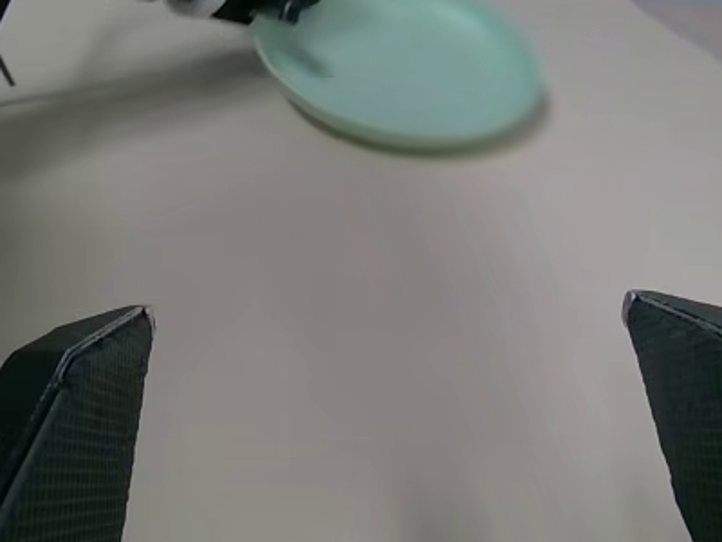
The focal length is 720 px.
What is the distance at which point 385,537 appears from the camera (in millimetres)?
233

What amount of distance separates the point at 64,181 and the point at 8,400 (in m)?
0.321

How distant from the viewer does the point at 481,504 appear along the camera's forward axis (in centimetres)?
24.7

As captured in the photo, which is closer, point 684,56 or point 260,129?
point 260,129

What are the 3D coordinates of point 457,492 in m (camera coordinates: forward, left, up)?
(0.249, -0.033, -0.077)

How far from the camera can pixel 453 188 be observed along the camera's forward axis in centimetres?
40.4

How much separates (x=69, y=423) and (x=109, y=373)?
0.013 meters

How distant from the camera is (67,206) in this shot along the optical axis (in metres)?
0.346

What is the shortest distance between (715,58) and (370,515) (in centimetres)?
56.0

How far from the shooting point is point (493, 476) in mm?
257

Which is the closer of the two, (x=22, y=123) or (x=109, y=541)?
(x=109, y=541)

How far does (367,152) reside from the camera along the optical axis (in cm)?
42.0

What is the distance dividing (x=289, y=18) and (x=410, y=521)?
13.62 inches

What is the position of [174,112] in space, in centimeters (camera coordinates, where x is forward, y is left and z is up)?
(42.1, 11.1, 9.4)

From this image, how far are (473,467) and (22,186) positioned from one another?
0.257 m

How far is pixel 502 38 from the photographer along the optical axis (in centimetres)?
56.4

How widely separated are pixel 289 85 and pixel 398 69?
0.329ft

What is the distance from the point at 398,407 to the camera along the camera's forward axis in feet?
0.901

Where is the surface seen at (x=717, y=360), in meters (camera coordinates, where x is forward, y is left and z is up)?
(0.081, -0.040, -0.010)

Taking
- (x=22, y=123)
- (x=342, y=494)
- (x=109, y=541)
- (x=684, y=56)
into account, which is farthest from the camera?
(x=684, y=56)

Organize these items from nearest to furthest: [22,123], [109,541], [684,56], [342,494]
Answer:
[109,541]
[342,494]
[22,123]
[684,56]

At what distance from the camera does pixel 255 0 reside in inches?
17.88
